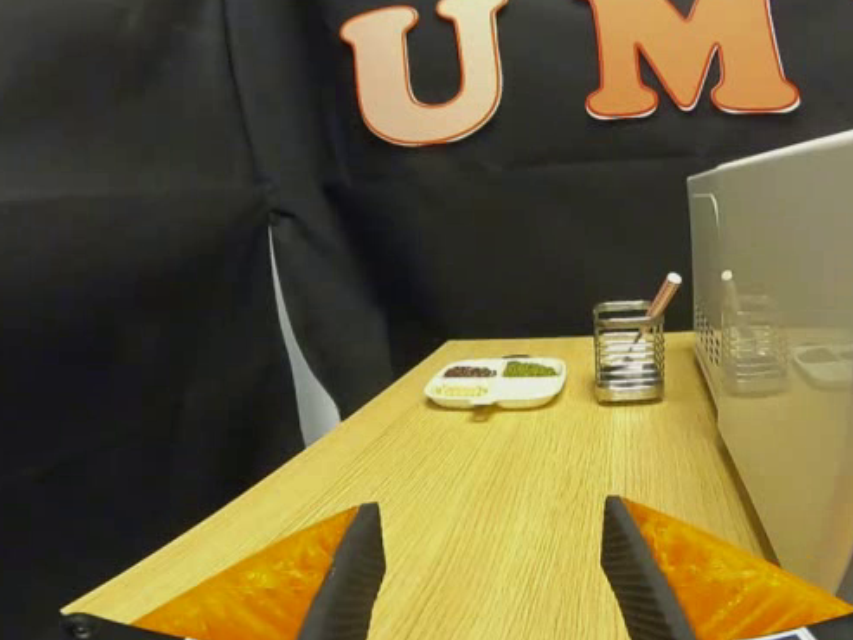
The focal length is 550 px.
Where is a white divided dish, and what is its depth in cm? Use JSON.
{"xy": [454, 391], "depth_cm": 62.3}
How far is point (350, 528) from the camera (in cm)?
12.9
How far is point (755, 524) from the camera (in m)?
0.292
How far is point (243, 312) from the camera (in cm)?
93.5
